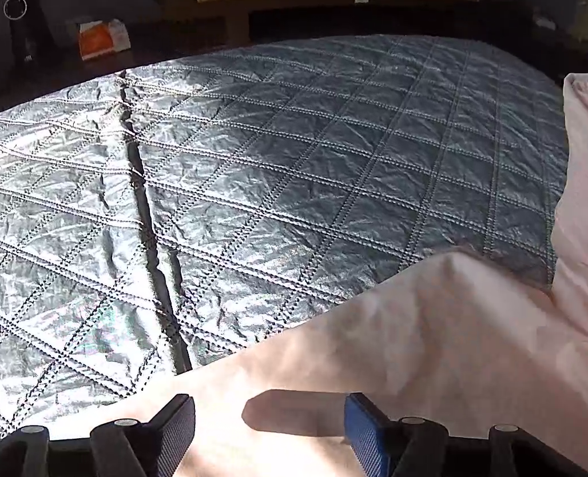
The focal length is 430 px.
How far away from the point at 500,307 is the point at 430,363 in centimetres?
5.4

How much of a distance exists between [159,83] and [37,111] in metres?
0.149

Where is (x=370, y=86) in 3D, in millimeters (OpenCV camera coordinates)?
(84, -169, 445)

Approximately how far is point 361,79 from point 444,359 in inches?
14.20

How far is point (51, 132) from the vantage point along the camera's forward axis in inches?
14.85

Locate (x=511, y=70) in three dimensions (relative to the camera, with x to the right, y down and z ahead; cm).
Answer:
(32.8, -26.5, 55.1)

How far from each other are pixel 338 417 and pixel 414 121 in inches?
12.01

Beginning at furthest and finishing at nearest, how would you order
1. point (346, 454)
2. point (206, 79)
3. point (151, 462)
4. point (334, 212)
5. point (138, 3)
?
point (138, 3)
point (206, 79)
point (334, 212)
point (346, 454)
point (151, 462)

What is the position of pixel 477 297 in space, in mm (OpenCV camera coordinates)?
(99, 29, 213)

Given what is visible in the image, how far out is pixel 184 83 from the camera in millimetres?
441

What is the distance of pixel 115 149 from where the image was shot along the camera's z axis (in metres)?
0.344

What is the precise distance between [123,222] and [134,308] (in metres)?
0.077

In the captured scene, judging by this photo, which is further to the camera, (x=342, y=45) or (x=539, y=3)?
(x=539, y=3)

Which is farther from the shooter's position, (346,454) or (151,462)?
(346,454)

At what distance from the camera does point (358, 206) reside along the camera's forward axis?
29.4 centimetres

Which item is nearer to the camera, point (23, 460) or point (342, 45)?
point (23, 460)

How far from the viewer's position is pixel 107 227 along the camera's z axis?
0.905 feet

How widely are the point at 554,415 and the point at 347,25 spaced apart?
42.29 inches

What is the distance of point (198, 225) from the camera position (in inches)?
10.89

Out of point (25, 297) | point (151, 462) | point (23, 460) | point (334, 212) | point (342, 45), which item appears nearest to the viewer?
point (23, 460)

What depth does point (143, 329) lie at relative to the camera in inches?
8.49

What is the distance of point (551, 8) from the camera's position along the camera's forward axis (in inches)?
62.47

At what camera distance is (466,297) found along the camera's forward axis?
0.701ft
